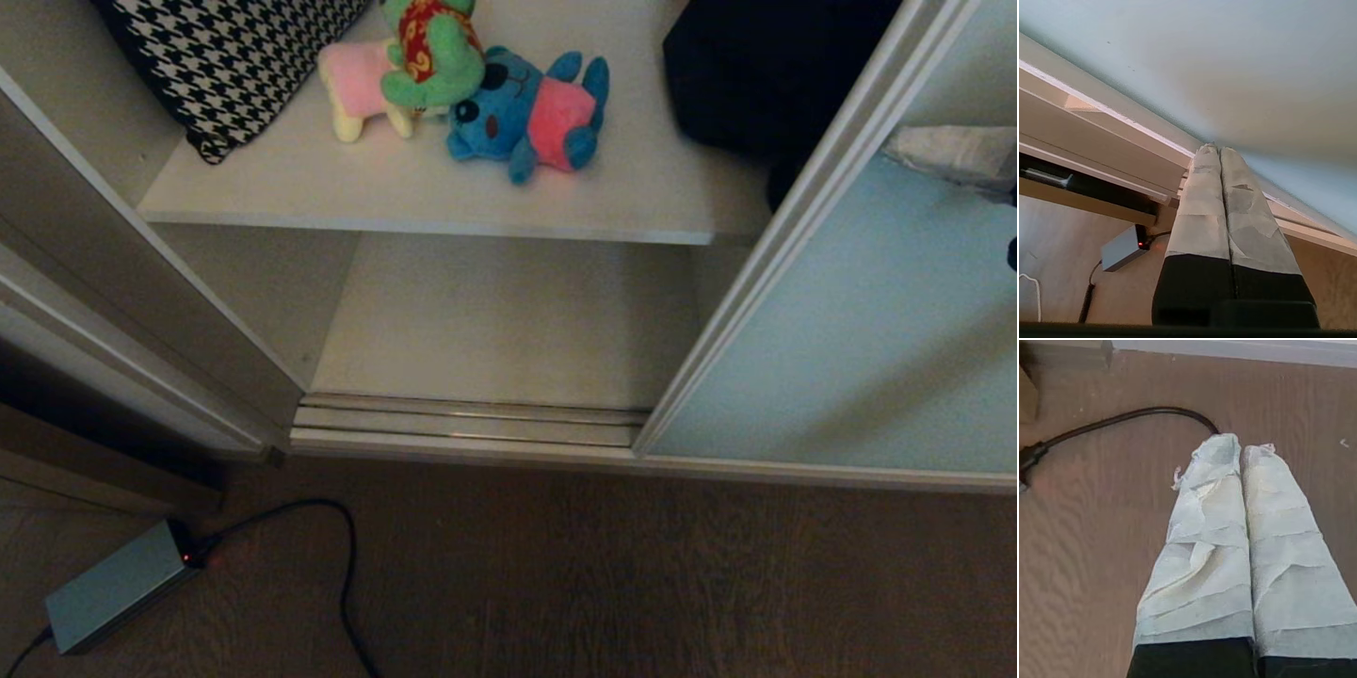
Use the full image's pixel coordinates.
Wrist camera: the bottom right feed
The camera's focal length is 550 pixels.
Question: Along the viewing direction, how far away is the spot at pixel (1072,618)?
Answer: 67.7 centimetres

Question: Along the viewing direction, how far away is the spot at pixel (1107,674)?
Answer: 66.0 centimetres

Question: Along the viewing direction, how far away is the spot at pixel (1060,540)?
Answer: 70.0 centimetres

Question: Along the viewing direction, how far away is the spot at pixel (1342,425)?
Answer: 72.8 centimetres

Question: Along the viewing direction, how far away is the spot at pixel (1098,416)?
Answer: 74.1 centimetres

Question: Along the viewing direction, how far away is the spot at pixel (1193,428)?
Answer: 73.2 centimetres

